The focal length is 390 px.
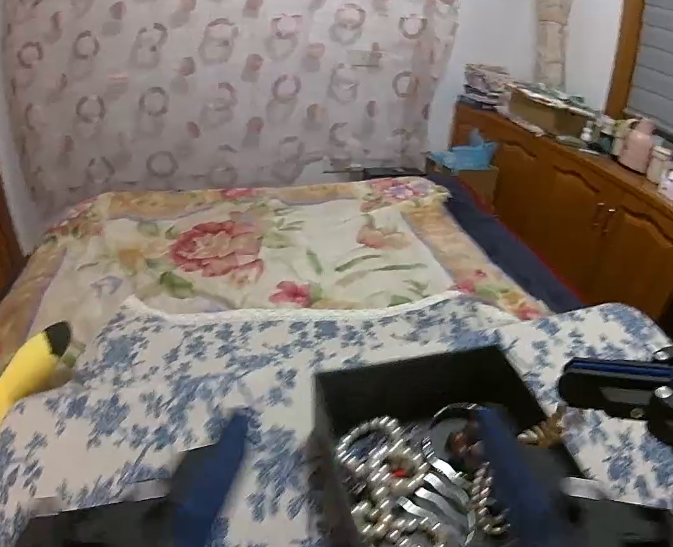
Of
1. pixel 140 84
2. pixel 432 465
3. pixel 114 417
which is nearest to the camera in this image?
pixel 432 465

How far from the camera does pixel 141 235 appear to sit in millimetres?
1022

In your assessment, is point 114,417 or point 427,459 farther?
point 114,417

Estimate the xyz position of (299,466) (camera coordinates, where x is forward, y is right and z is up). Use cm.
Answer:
(22.5, -2.5, -12.2)

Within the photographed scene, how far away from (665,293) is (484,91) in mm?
1436

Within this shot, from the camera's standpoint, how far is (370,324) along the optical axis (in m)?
0.733

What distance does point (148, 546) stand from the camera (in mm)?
52

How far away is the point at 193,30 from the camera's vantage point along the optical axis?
1.476 m

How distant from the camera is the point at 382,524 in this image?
0.172m

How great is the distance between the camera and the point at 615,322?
36.2 centimetres

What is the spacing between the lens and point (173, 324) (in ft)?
2.168

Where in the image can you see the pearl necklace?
(384, 476)

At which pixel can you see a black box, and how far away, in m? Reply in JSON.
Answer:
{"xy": [417, 380], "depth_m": 0.239}

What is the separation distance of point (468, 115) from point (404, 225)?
1.233m

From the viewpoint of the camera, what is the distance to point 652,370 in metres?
0.122

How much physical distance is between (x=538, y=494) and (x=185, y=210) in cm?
124.2

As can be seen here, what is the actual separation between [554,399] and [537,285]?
73.1cm

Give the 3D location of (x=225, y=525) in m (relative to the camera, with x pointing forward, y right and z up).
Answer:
(0.187, -0.068, -0.145)

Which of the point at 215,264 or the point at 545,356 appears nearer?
the point at 545,356

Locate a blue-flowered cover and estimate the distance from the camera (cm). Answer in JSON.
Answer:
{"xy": [252, 380], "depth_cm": 28.3}
